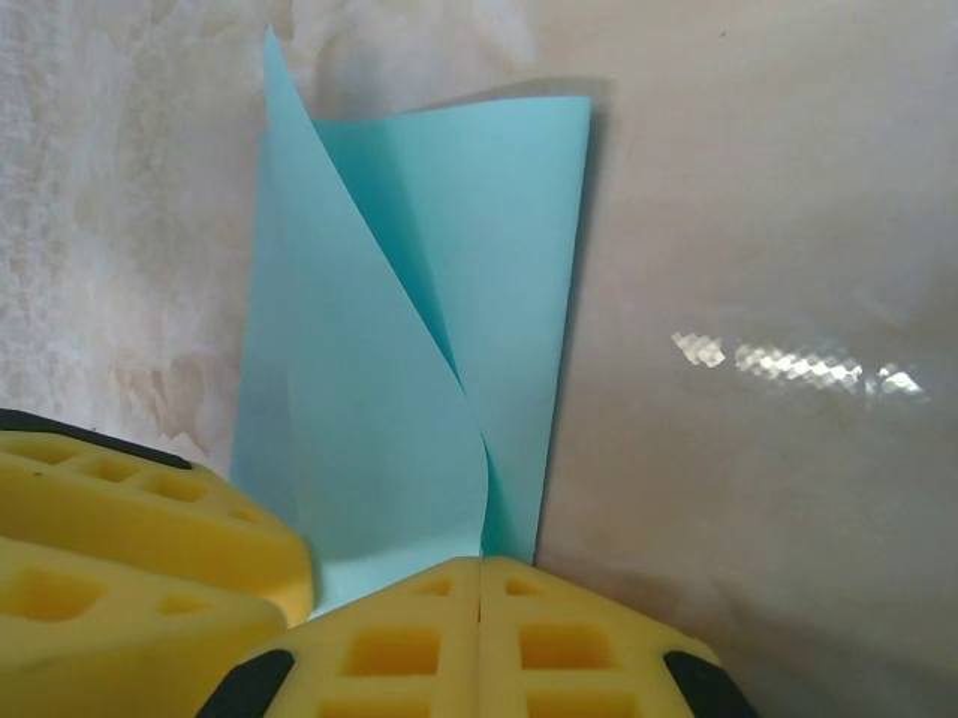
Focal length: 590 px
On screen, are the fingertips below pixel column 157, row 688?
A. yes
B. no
B
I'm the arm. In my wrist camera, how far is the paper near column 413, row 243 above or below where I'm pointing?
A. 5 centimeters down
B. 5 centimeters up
B
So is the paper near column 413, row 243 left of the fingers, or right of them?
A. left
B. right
A
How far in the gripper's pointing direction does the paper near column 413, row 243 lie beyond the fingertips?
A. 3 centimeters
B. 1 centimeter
A
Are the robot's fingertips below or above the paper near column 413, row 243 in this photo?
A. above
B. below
B
